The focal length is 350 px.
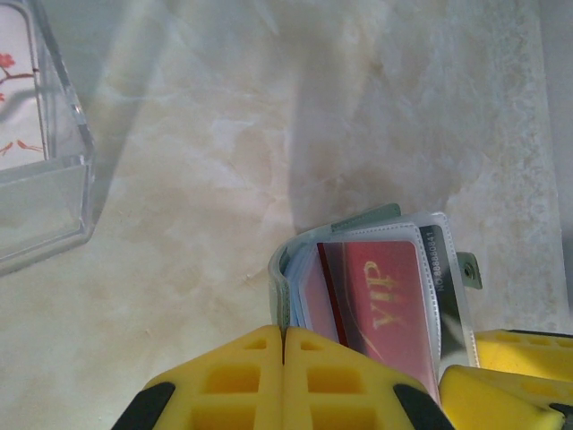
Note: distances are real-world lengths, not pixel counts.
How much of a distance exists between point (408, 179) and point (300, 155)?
9.6cm

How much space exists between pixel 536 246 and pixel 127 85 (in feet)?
1.433

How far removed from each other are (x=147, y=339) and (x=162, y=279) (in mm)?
21

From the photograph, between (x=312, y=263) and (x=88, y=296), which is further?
(x=312, y=263)

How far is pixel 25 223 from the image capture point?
0.100 m

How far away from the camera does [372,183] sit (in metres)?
0.207

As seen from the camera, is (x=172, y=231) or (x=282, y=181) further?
(x=282, y=181)

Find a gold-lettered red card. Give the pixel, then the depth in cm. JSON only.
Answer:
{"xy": [380, 296], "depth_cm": 14.2}

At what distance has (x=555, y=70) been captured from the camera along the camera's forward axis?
0.518 metres

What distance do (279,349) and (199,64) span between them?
0.379ft

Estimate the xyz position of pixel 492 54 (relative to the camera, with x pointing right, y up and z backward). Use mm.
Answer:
(212, 164, -348)

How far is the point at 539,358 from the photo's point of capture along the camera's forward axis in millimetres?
150

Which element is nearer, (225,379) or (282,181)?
(225,379)

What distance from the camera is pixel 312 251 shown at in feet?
0.497

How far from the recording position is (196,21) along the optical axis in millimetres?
141

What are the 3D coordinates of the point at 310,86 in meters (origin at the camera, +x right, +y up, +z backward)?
(0.015, 0.067, -0.180)

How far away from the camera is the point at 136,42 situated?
0.126 meters

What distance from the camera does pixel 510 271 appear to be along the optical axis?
33.3cm
